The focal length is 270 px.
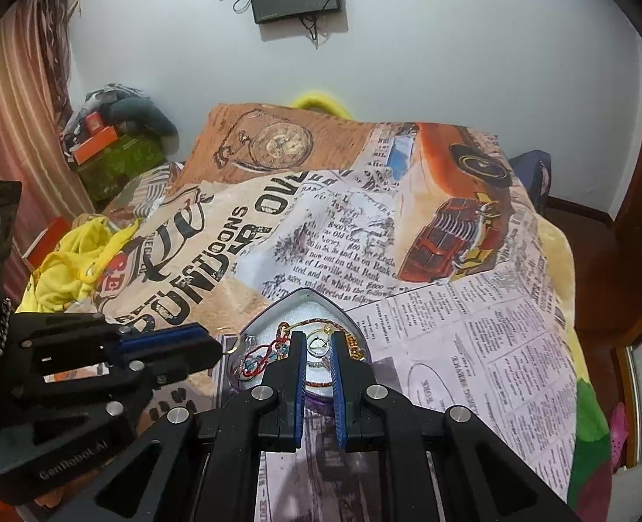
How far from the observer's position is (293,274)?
0.874 ft

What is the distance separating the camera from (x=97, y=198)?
126.1cm

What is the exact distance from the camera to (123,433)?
62mm

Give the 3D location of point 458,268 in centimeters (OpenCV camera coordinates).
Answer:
(14.7, 0.7, 26.2)

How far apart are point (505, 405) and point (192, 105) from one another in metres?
1.760

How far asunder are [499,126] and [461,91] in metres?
0.275

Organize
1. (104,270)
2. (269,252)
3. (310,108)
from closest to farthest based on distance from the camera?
(269,252)
(104,270)
(310,108)

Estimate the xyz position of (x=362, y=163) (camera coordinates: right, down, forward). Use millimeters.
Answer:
(85, -196, 514)

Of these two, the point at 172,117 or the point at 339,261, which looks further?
the point at 172,117

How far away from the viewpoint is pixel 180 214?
337 mm

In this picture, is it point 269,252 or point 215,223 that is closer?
point 269,252

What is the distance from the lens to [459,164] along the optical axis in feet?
1.579

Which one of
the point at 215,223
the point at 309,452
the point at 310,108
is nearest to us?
the point at 309,452

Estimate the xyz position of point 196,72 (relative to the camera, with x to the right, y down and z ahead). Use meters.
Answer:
(-0.676, -1.061, 1.109)

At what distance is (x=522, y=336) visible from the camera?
0.597ft

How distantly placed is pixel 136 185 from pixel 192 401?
3.667 feet

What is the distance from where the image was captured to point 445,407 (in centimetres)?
15.5

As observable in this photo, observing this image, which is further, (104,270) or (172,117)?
(172,117)

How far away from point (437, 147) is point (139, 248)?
0.602 meters

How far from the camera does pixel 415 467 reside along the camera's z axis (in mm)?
46

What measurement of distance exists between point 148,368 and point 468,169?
581 mm

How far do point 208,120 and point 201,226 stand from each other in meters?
0.427

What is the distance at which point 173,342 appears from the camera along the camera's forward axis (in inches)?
4.54
